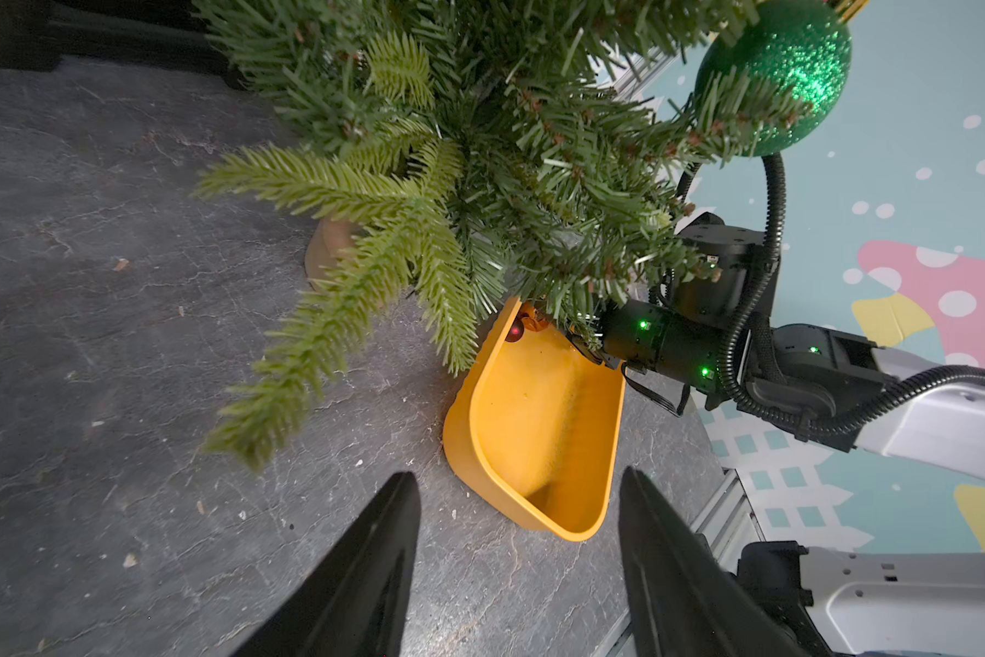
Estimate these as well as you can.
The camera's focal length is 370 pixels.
What lateral correction lines the TCP up with the tree @ (492, 167)?
1.0 cm left.
Which way should you move, and how far in each direction, so you point directly at the glittery green ball @ (794, 49)?
10.8 cm right / 11.1 cm up.
How far above or below the gripper's pointing line is the tree @ (492, 167) in the wrist camera image?
7.0 cm up.
How far should the end effector advance along its axis to be level with the glittery green ball @ (794, 49)?
10.6 cm.
how far in front of the tool tip is the tree @ (492, 167), along the approach
12.2 cm.
